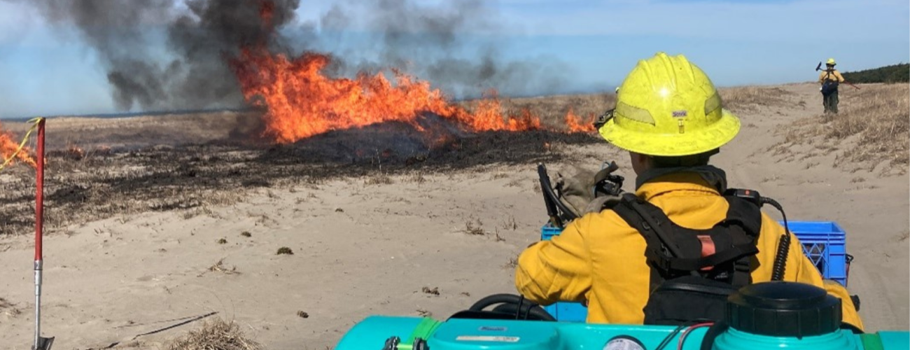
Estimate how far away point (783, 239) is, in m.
2.416
